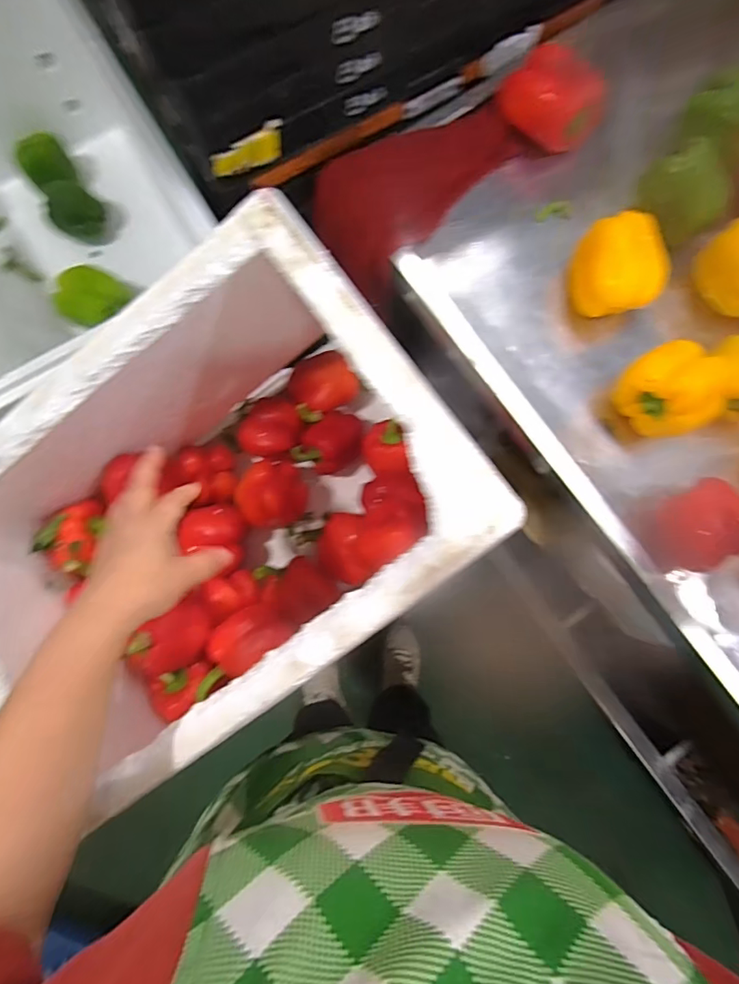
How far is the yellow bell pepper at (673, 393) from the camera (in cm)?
52.1
